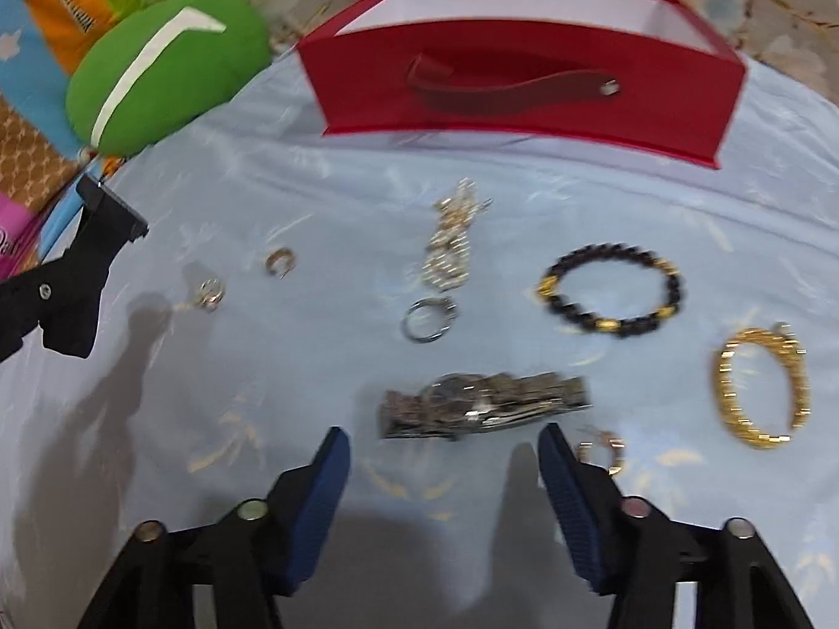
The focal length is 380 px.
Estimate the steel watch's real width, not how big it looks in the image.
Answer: 0.023 meters
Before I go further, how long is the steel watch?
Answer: 0.081 meters
